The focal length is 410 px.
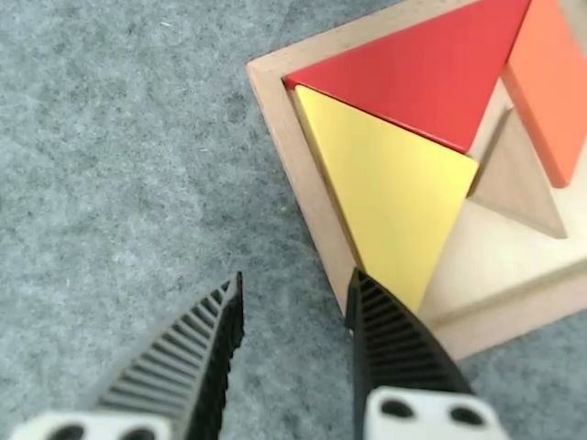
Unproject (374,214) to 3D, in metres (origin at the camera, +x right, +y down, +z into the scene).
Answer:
(0.027, -0.002, 0.135)

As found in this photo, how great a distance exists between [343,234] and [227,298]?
46mm

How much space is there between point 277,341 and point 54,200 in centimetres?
9.2

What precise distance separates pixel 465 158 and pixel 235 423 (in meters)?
0.115

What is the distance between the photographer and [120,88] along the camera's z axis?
14.7cm

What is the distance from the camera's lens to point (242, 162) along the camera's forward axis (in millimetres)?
143

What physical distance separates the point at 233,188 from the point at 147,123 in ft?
0.126

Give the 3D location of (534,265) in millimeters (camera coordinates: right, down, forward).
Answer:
(80, 14, 137)

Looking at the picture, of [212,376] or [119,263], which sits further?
[119,263]

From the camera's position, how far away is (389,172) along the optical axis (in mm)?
136

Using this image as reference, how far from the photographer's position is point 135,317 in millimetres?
140

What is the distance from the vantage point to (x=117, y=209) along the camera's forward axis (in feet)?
0.472

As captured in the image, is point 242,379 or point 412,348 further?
point 242,379

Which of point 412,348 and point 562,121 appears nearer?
point 412,348

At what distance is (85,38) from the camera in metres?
0.149

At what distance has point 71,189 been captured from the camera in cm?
14.5

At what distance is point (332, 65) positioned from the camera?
0.462 feet

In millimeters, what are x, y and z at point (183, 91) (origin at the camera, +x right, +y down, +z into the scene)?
(-37, -46, 146)

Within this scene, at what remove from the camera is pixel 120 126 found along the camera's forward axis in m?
0.146

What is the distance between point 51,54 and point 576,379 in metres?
0.210
